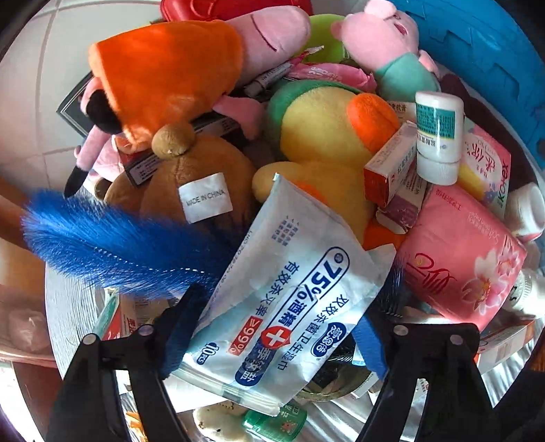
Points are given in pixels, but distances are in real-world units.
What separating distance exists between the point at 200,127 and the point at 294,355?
0.172 m

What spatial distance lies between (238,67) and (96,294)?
0.357 m

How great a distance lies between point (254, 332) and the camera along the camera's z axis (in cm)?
8.5

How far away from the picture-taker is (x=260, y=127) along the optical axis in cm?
17.1

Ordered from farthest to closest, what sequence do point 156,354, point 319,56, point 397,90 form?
point 319,56
point 397,90
point 156,354

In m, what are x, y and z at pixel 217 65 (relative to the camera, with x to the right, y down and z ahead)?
(-0.042, -0.120, 0.130)

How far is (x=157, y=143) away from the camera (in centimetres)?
11.6

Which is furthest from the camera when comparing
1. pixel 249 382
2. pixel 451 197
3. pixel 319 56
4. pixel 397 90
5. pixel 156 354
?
pixel 319 56

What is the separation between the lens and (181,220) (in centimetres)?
11.2

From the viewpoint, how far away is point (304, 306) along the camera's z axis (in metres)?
0.086

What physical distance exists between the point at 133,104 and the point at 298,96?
0.117m

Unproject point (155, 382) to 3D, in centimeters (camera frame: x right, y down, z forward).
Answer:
(-3.6, 5.0, 4.5)

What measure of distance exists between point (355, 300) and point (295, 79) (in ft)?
0.656

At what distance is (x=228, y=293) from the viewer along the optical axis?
0.085 meters

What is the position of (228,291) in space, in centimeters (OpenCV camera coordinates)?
(-1.9, 2.9, 8.6)

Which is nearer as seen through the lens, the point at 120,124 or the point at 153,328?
the point at 153,328

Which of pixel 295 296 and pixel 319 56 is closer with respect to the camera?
pixel 295 296

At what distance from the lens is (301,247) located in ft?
0.287

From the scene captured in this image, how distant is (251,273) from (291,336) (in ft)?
0.114

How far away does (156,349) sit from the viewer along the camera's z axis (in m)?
0.062

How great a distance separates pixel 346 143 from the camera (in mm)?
133

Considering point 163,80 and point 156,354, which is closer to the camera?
point 156,354

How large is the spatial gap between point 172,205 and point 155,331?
71 millimetres
